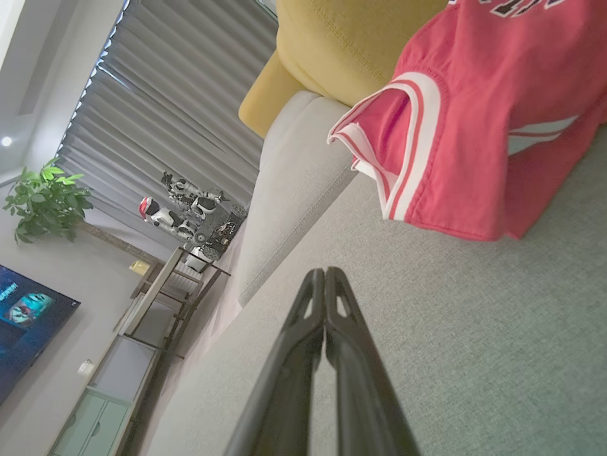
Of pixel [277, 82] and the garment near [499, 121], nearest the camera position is the garment near [499, 121].
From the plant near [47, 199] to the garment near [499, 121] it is 3.98 metres.
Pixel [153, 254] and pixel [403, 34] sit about 3.81 metres from each other.
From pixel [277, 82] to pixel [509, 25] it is 2.85 metres.
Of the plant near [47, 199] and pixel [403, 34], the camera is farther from the plant near [47, 199].
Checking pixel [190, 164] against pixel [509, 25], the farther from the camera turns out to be pixel [190, 164].
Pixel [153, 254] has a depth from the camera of 3.74 metres.
